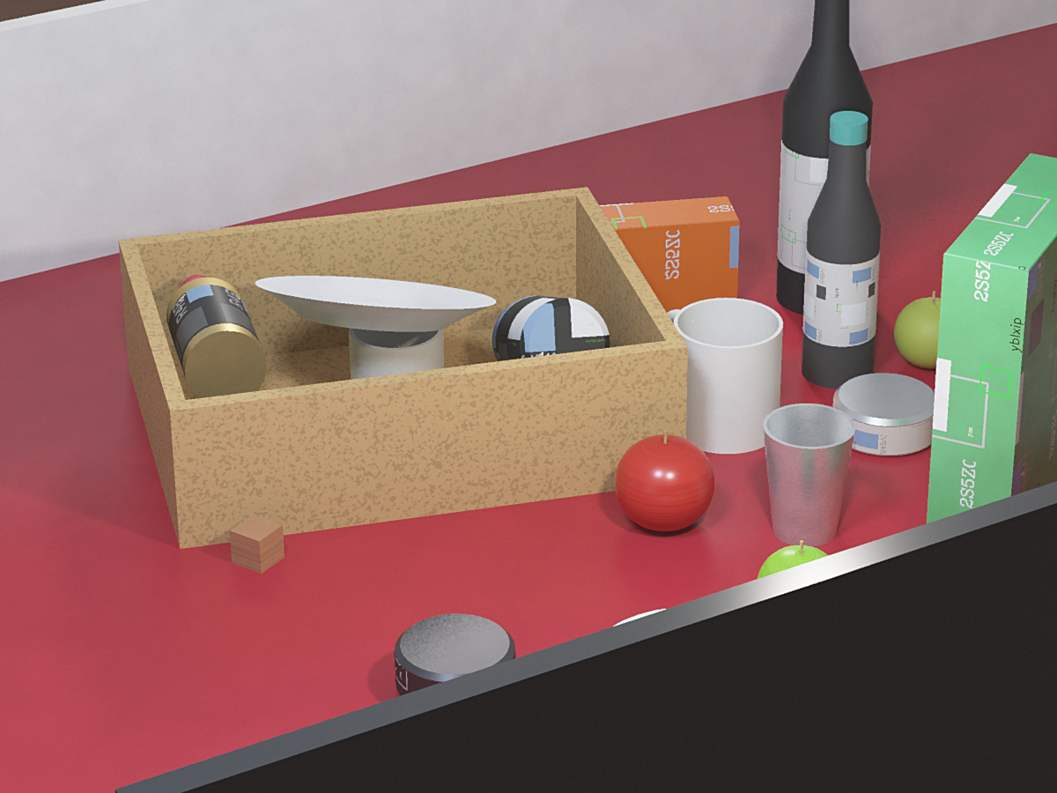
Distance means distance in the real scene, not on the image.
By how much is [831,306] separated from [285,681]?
0.605 metres

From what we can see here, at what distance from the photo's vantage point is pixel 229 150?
2.805 m

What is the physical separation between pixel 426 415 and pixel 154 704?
1.073 ft

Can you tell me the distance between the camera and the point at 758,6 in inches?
119.94

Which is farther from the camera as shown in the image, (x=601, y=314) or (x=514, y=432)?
(x=601, y=314)

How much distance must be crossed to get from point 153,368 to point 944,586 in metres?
0.787

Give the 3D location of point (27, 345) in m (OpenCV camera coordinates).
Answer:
(-0.428, -0.043, 2.635)

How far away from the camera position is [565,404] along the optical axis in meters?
2.366

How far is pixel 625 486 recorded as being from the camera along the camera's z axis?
233.2 centimetres

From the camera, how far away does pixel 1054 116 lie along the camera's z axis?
304.3 cm

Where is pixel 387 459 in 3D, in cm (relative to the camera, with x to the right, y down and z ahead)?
(-10.8, 4.8, 235.0)

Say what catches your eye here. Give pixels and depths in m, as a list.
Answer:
- box (998,350): 2.153 m
- block (257,544): 2.300 m

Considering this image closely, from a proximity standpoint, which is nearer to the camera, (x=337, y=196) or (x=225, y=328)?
(x=225, y=328)

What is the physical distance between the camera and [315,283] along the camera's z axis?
8.219 feet

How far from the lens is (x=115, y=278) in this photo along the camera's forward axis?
108.08 inches

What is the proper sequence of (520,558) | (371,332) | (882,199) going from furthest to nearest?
(882,199) > (371,332) > (520,558)

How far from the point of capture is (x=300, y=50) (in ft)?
9.185

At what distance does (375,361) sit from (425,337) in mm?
73
